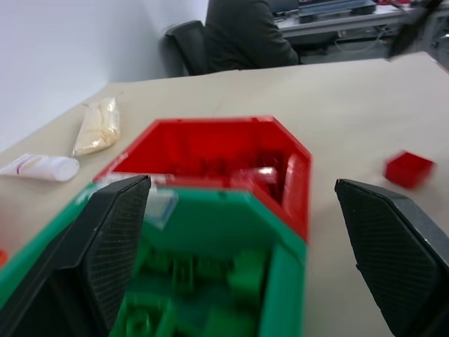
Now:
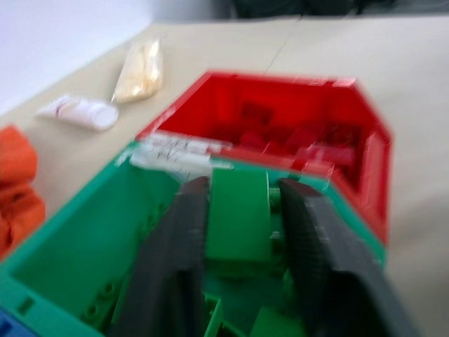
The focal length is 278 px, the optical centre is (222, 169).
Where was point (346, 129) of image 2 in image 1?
[274, 155]
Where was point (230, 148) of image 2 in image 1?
[173, 179]
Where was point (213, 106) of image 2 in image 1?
[164, 148]
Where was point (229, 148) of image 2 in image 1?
[173, 179]
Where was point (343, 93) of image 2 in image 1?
[267, 126]
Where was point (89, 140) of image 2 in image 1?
[51, 192]
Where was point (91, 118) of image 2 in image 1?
[52, 171]
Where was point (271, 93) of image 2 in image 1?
[210, 132]
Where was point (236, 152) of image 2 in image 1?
[177, 181]
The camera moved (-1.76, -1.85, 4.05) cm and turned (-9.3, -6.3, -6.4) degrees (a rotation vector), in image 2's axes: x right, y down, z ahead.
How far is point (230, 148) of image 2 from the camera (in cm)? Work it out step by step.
Match in image 1: (173, 179)
Lens distortion: small
With the camera's turn undone = (173, 179) rotated by (9.3, 6.3, 6.4) degrees = (205, 130)
Disparity in x = 205 − 230 = -25 px
Pixels from centre = 205 − 222 = -17 px
Depth = (focal length × move right − pixels from centre × move ahead) ÷ disparity = (278 × (-1.76) − (-17) × 4.05) ÷ (-25) = (-489.28 − (-68.85)) ÷ (-25) = -420.43 ÷ (-25) = 16.8 cm
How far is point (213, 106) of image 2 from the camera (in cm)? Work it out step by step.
Match in image 1: (164, 148)
Lens distortion: small
With the camera's turn undone = (164, 148) rotated by (9.3, 6.3, 6.4) degrees = (199, 98)
Disparity in x = 199 − 213 = -14 px
Pixels from centre = 199 − 222 = -23 px
Depth = (focal length × move right − pixels from centre × move ahead) ÷ disparity = (278 × (-1.76) − (-23) × 4.05) ÷ (-14) = (-489.28 − (-93.15)) ÷ (-14) = -396.13 ÷ (-14) = 28.3 cm
